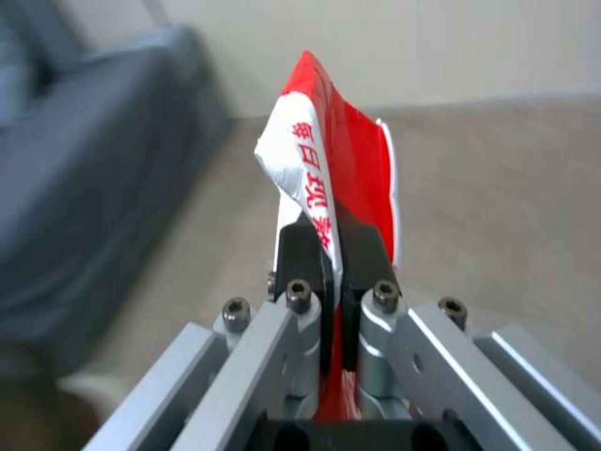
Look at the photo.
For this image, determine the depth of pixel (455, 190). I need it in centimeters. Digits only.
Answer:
58
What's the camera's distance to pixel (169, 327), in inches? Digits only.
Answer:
27
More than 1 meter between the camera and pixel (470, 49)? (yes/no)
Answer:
No
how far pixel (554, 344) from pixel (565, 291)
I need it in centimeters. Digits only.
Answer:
6
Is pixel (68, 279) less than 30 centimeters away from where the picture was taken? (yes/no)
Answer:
No
